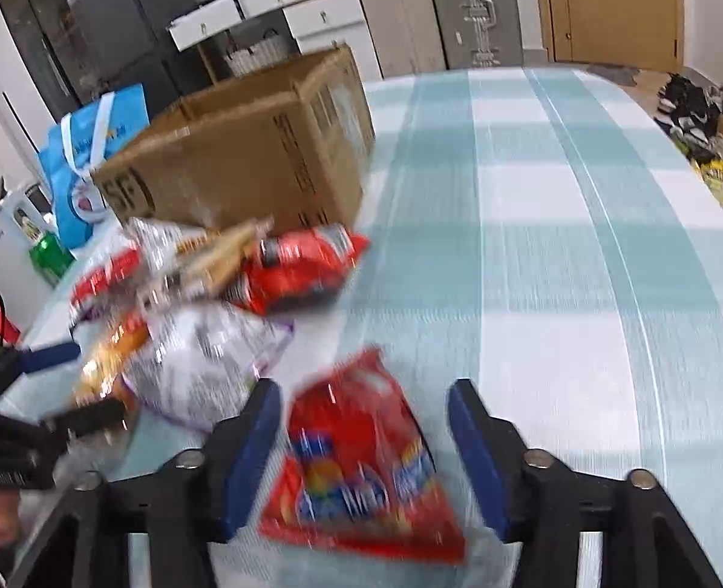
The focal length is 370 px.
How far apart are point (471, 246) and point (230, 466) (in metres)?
0.211

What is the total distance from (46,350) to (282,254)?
9.50 inches

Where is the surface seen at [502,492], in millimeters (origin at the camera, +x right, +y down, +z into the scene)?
(30, 43, 68)

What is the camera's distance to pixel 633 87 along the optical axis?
63.16 inches

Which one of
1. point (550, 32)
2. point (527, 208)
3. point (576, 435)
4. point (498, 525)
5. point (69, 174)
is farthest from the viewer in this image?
point (550, 32)

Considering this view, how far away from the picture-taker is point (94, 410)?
161mm

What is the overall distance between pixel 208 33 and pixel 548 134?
7.489 feet

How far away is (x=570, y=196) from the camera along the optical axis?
0.833 ft

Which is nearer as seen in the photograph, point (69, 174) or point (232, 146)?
point (232, 146)

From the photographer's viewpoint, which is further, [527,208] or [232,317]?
[527,208]

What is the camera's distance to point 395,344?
0.684 ft

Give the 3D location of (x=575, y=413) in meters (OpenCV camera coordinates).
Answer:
(0.105, 0.058, 0.154)

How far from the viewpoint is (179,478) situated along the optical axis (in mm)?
66

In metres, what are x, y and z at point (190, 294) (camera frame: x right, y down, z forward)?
(-0.095, 0.000, 0.192)

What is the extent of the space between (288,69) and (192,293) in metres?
0.267

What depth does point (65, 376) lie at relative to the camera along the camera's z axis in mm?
269

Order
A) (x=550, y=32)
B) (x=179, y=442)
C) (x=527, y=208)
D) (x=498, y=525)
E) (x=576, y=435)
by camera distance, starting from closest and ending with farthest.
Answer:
(x=498, y=525) < (x=576, y=435) < (x=179, y=442) < (x=527, y=208) < (x=550, y=32)

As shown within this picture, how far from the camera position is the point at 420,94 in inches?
17.97

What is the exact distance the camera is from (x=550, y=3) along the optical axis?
171.2 centimetres

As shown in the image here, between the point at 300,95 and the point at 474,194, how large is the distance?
157mm

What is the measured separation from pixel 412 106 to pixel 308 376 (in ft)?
1.231

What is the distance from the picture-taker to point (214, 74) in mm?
2195

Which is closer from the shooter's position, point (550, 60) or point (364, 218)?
point (364, 218)
